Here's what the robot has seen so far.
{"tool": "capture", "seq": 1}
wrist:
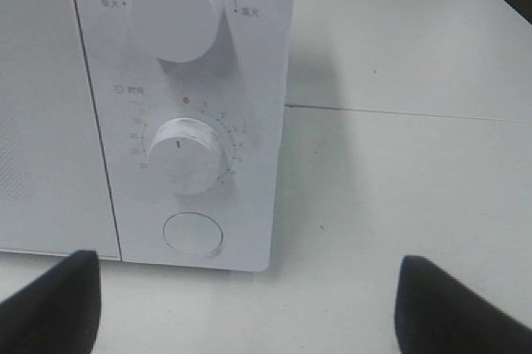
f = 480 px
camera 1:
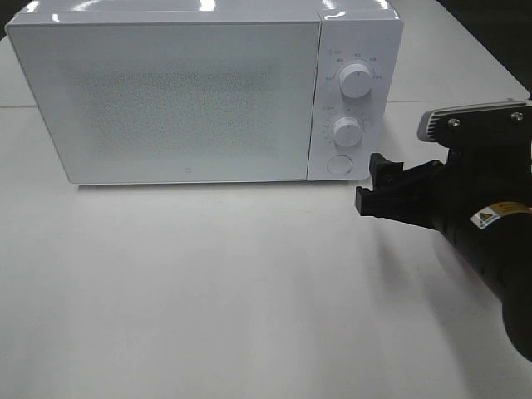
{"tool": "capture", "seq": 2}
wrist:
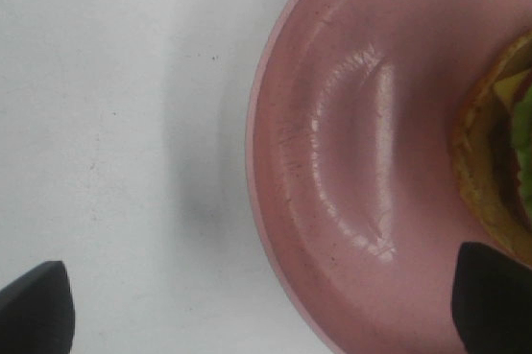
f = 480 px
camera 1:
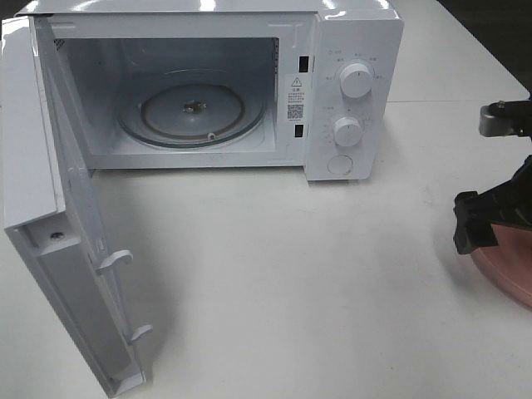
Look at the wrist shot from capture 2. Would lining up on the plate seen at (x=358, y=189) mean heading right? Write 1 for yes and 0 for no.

1

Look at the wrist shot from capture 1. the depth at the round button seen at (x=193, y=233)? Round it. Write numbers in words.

Eleven inches.

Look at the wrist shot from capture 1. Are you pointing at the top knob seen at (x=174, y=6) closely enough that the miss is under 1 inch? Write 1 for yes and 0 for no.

0

